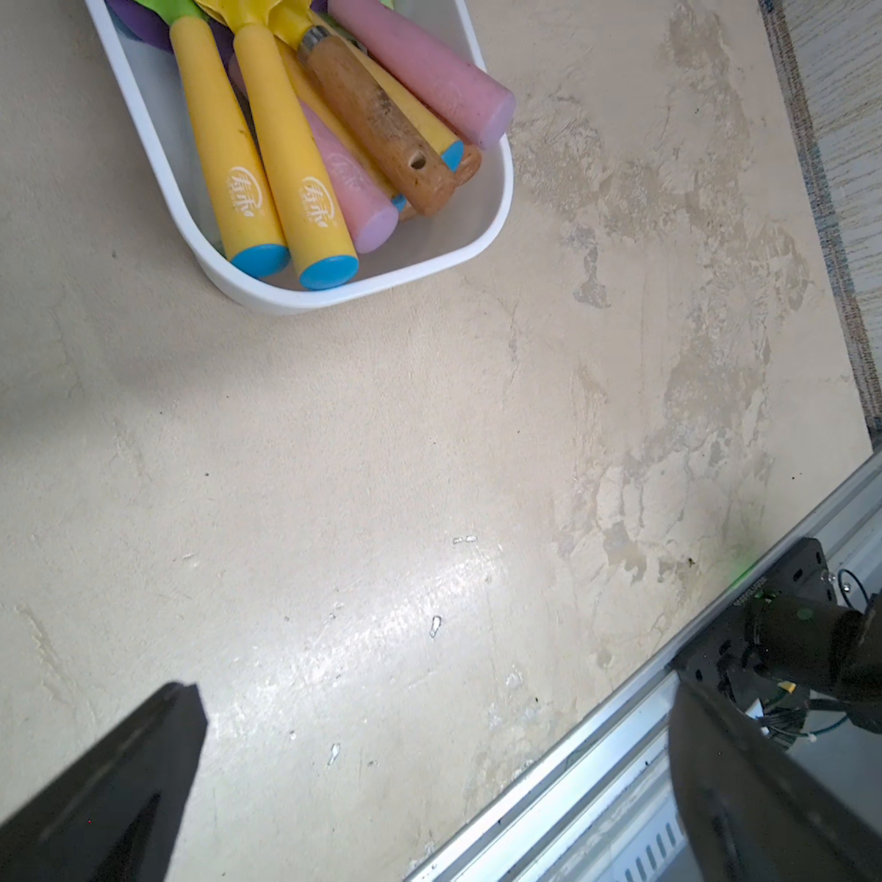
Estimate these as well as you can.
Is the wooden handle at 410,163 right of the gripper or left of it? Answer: left
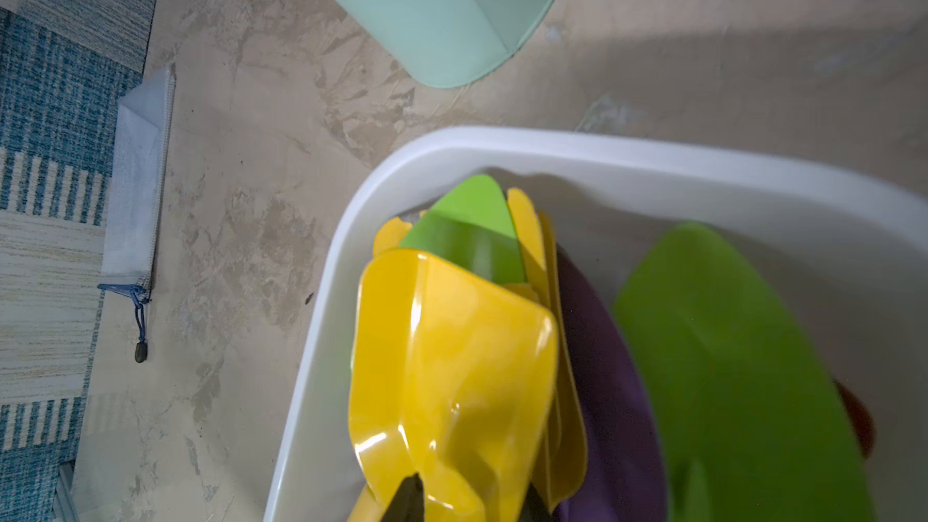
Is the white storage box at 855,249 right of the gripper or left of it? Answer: right
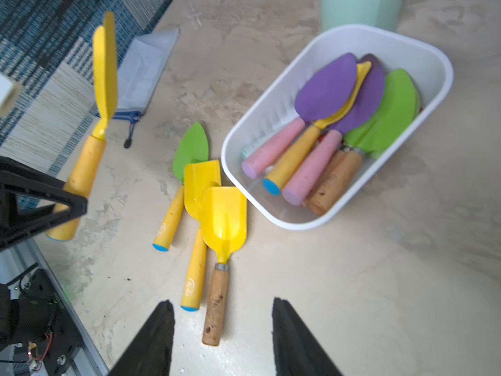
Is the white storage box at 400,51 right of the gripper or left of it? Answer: right
